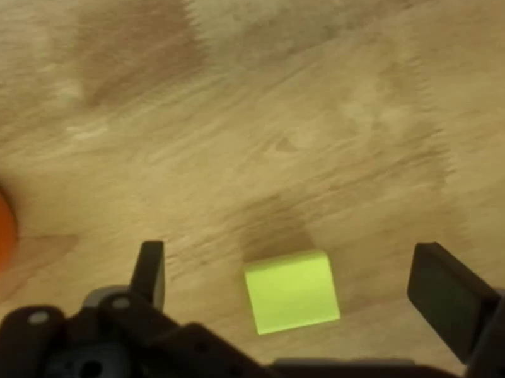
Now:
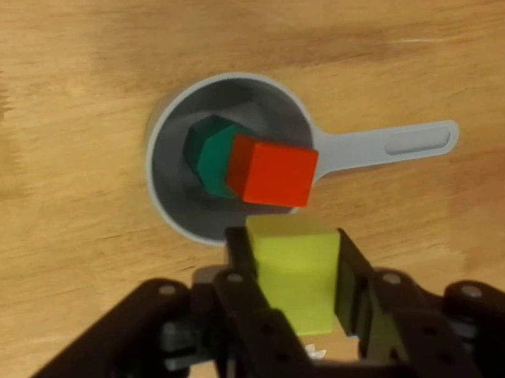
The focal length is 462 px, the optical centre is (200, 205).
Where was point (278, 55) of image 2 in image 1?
out of view
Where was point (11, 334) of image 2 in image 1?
out of view
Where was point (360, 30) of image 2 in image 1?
out of view
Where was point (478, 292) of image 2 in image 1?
on the gripper
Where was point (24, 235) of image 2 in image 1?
hidden
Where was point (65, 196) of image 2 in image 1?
out of view
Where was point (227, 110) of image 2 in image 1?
out of view
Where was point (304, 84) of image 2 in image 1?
out of view
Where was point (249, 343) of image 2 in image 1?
on the gripper
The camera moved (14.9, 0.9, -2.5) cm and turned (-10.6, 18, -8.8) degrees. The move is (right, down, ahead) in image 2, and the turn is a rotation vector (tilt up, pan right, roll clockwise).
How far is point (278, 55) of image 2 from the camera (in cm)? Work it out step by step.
Match in image 1: out of view, so can't triangulate
Depth: about 27.3 cm
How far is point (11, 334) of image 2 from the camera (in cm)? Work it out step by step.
Match in image 1: out of view, so can't triangulate
Depth: about 29.5 cm
